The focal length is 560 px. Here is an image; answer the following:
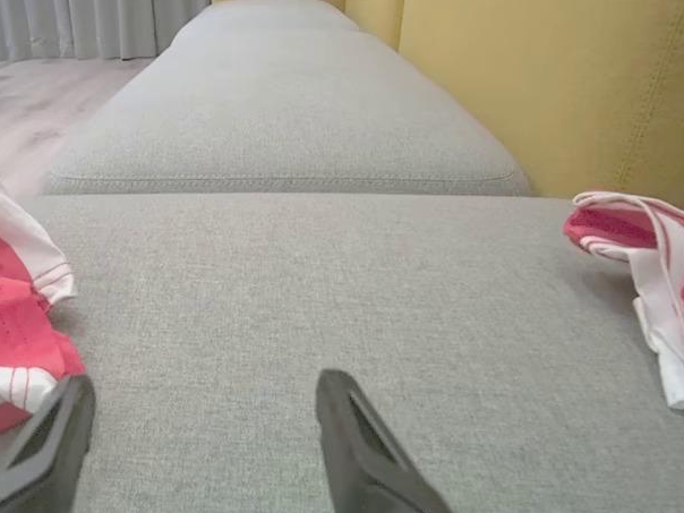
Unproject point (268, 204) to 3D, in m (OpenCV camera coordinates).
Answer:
(-0.053, -0.038, 0.417)

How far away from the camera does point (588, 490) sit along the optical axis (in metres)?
0.204

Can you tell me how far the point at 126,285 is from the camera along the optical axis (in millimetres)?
277

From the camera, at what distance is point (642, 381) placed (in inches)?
10.36

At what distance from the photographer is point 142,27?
3.426 metres

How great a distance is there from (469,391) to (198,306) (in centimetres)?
12.6

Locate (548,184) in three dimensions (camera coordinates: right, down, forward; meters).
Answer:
(0.218, -0.074, 0.703)

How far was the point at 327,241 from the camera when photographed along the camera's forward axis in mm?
350

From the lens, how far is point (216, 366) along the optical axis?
229 mm

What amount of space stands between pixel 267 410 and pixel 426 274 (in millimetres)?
142

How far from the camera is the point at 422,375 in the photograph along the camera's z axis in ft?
0.799

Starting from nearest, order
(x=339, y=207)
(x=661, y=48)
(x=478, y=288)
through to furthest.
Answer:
(x=478, y=288)
(x=339, y=207)
(x=661, y=48)

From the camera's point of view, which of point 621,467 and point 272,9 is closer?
point 621,467

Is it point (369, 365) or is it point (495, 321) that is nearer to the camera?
point (369, 365)

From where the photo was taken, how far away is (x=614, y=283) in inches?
13.39

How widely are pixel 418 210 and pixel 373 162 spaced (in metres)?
0.219

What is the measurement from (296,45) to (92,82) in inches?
80.17

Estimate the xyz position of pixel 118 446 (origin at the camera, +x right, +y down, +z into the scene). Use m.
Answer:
(-0.079, 0.068, 0.184)

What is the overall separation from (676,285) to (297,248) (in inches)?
7.03

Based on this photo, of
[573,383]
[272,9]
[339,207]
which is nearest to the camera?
[573,383]

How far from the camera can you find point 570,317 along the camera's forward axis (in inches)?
11.87

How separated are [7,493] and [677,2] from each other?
637 mm

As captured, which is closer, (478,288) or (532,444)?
(532,444)
